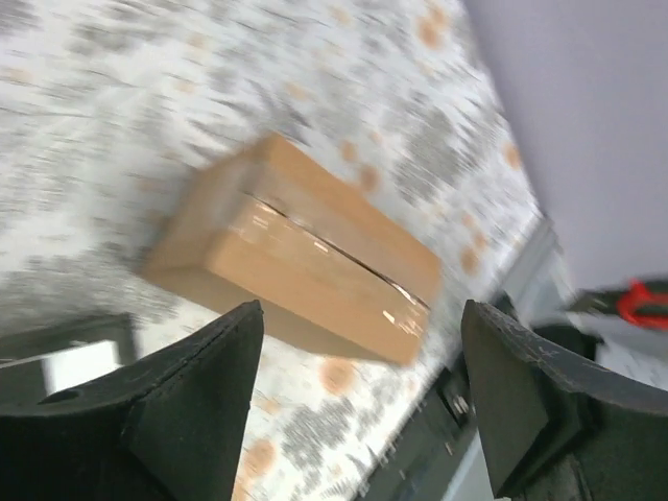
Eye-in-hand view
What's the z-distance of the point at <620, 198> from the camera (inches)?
26.4 inches

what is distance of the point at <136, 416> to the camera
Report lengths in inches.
2.7 inches

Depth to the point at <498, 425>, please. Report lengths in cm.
10.5 centimeters

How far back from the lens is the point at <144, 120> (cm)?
34.7 centimeters

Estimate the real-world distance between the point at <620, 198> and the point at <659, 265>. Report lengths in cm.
13.7 centimeters

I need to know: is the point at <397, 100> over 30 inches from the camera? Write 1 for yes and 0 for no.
0

